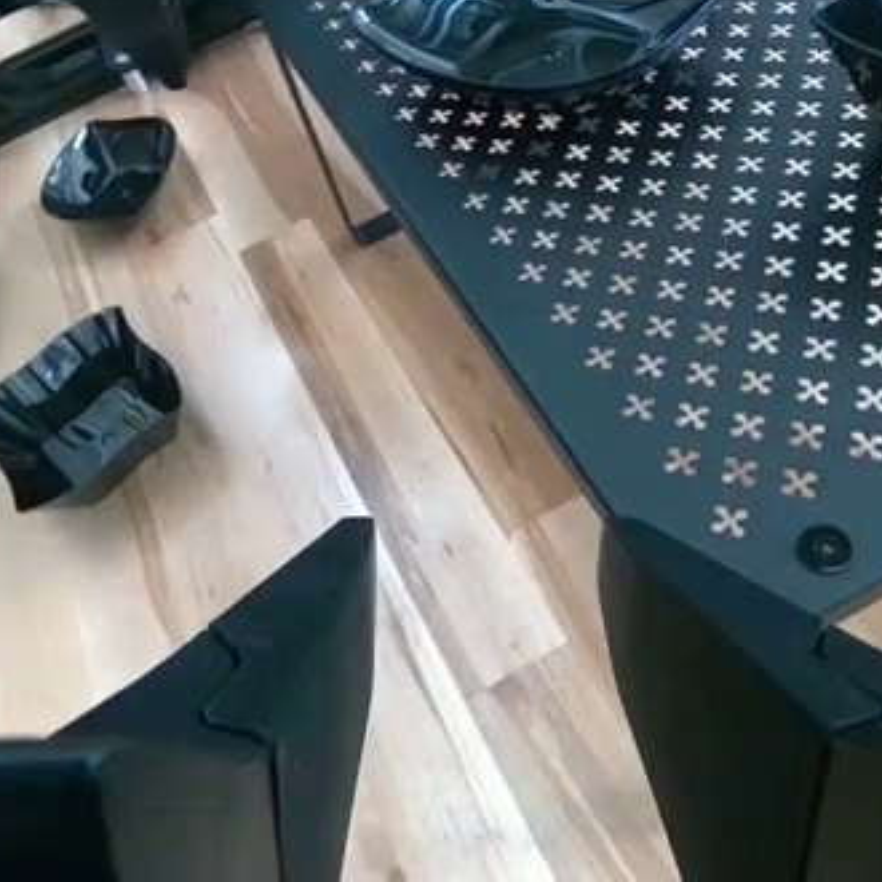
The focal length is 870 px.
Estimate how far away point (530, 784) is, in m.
0.292
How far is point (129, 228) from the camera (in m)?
0.515
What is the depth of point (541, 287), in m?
0.214
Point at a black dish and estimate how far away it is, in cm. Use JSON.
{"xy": [551, 4], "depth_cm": 24.8}
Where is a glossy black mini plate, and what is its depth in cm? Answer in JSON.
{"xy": [76, 415], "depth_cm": 42.3}
